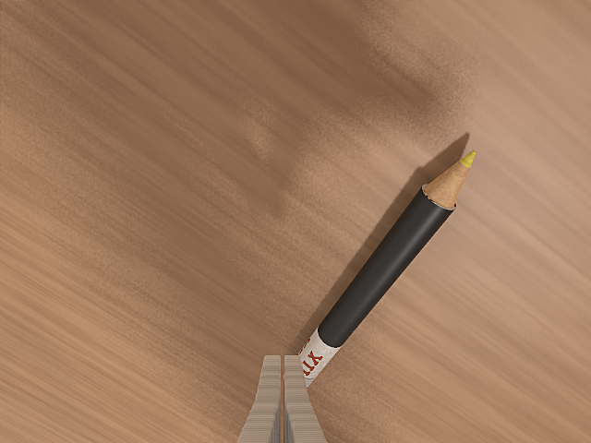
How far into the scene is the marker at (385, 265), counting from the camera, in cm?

17.0 cm from the camera.

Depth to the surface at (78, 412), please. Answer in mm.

The camera is 316 mm from the surface at (78, 412).

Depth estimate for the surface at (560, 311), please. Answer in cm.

17.9 cm, roughly.

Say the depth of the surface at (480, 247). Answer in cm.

About 17.2 cm.

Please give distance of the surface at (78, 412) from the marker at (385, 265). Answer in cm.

The distance is about 26.5 cm.

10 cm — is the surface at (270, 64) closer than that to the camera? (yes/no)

no

